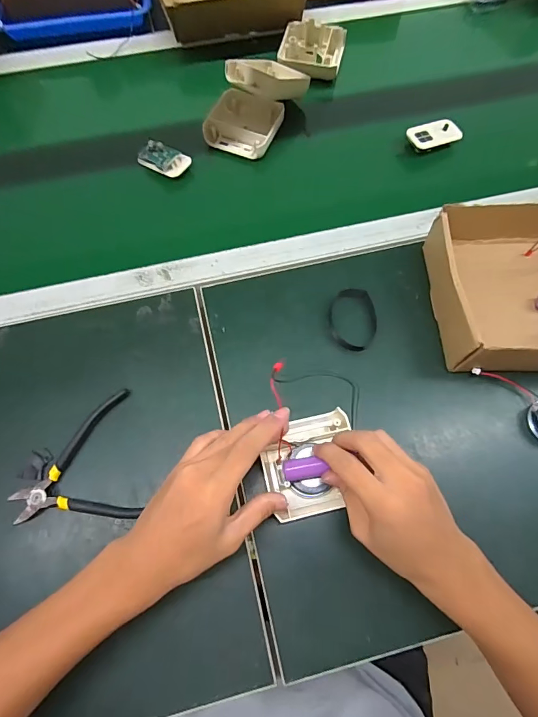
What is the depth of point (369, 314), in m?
0.438
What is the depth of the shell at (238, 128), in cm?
55.6
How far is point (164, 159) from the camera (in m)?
0.525
